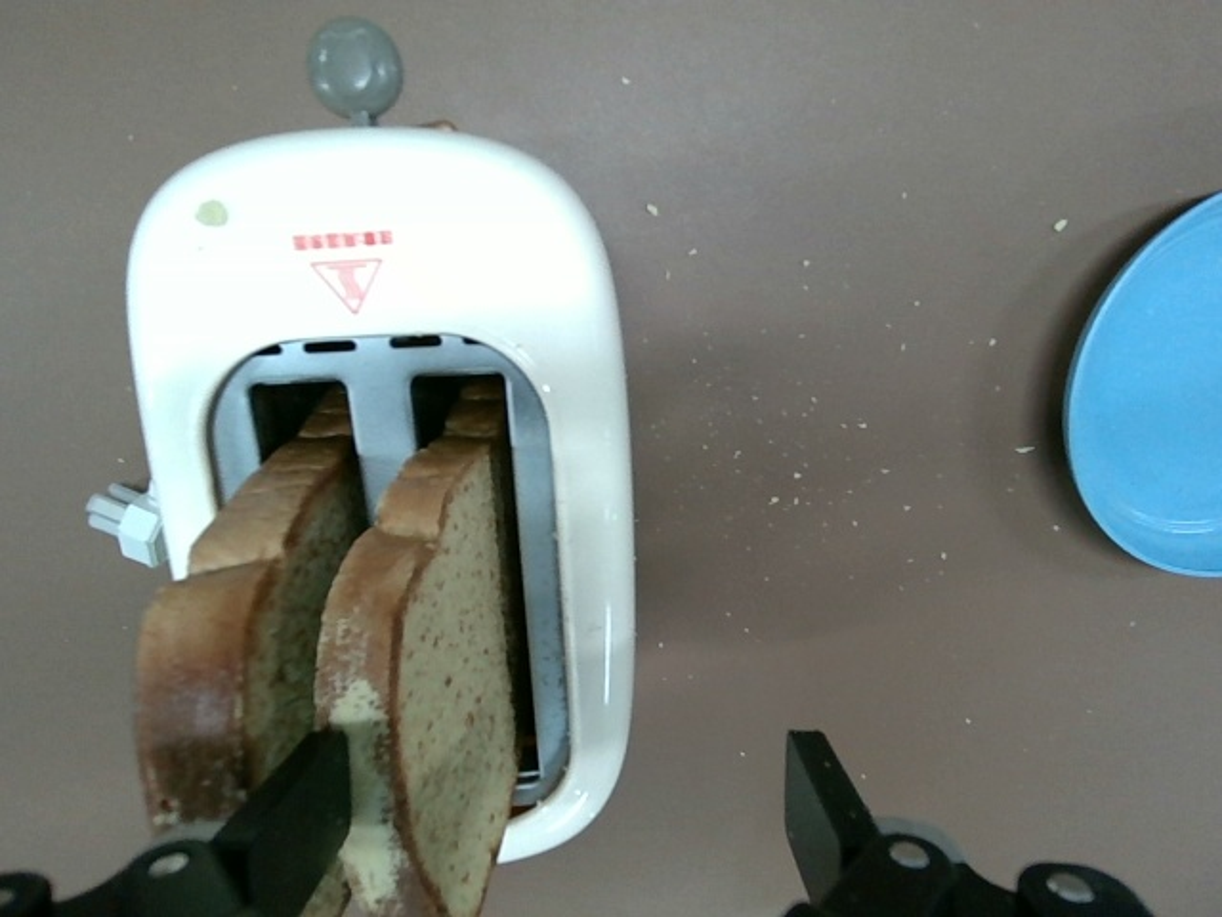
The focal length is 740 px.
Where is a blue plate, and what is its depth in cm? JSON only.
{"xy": [1142, 400], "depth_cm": 37.2}
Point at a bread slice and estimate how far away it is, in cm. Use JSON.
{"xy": [413, 658], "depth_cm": 14.9}
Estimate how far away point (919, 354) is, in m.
0.363
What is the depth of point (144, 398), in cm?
18.9
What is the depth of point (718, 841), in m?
0.437
